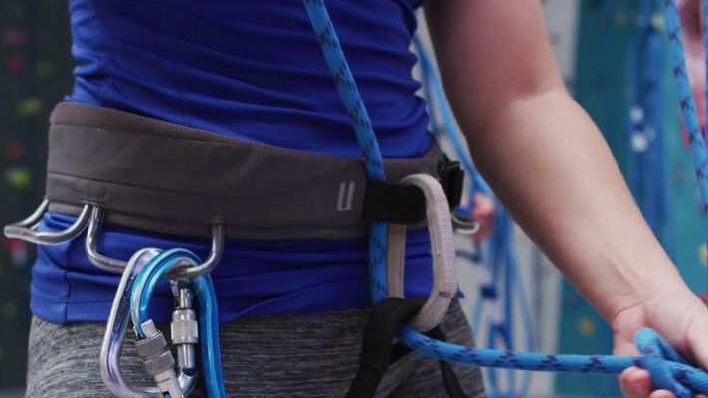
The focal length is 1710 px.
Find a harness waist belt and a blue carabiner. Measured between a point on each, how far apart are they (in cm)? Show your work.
Harness waist belt: pixel (217, 180), depth ~ 106.3 cm
Blue carabiner: pixel (204, 336), depth ~ 104.6 cm
Difference across the image ~ 9.6 cm
Depth difference = 106.3 - 104.6 = 1.7 cm
Total distance = sqrt(difference across the image**2 + depth difference**2) = sqrt(9.6**2 + 1.7**2) = 9.7 cm
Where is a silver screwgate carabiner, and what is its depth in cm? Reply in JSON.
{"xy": [123, 323], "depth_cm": 103.1}
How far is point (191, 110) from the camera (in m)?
1.077
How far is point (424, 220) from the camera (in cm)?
113.4
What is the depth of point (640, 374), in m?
0.971
